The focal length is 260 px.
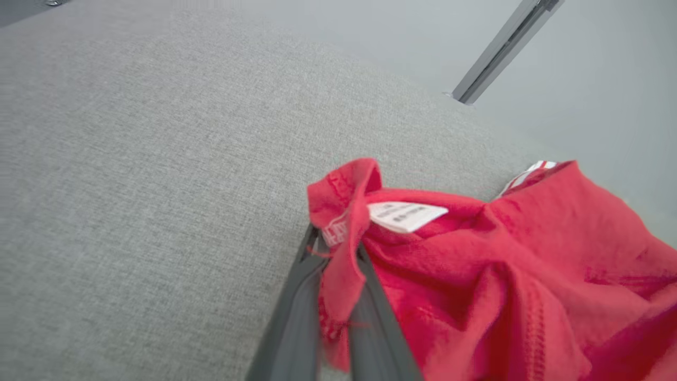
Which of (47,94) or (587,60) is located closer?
(47,94)

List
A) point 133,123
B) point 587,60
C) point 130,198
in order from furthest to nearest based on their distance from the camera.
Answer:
point 587,60, point 133,123, point 130,198

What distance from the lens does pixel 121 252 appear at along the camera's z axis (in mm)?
117

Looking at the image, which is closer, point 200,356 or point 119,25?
point 200,356

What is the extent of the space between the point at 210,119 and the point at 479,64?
1.968ft

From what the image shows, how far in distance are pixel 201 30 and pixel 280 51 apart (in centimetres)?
7.4

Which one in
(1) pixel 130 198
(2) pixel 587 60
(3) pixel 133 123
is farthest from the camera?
(2) pixel 587 60

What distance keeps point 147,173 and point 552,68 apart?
29.16 inches

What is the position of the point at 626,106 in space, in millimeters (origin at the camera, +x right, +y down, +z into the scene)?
(673, -181, 567)

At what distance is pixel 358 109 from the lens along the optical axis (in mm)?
240

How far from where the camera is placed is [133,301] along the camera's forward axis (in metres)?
0.108

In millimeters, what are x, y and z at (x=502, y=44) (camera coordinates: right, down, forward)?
(345, -290, 530)

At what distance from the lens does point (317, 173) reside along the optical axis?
17.7 centimetres

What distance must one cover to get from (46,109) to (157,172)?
0.084m

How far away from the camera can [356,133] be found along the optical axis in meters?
0.218

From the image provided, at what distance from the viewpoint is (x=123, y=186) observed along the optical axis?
0.134m

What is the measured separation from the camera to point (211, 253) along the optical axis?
128mm

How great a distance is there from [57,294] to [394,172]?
7.74 inches

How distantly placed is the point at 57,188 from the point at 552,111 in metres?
0.842

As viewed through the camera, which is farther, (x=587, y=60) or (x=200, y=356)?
(x=587, y=60)

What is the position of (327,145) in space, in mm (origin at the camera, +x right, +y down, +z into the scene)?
(-7, -29, 197)

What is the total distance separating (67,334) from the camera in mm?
96

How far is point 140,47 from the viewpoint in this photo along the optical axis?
203mm
